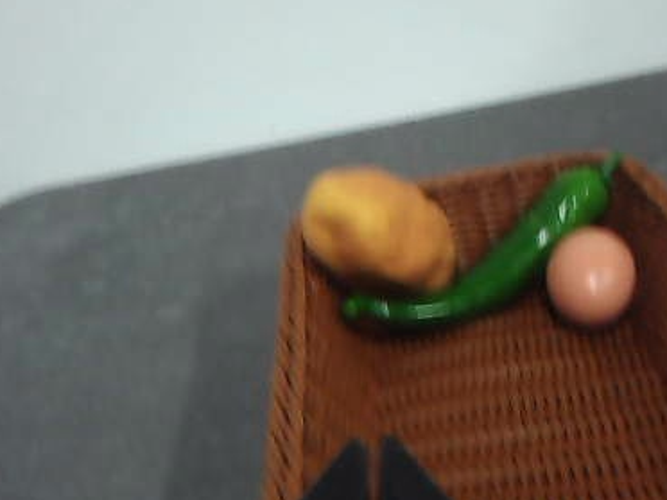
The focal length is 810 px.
does pixel (171, 364) sit closer to the lens than pixel (309, 463) does
(Y/N)
Answer: N
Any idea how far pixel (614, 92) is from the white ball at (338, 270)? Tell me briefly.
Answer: I don't see a white ball.
Give me the range from the camera to the small pink ball at (592, 276). Use a full sentence.
Answer: The camera depth at the small pink ball at (592, 276) is 0.377 m.
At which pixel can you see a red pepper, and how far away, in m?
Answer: I can't answer that: there isn't a red pepper in the photo.
pixel (413, 377) further from lens than pixel (251, 115)
(Y/N)
Answer: N
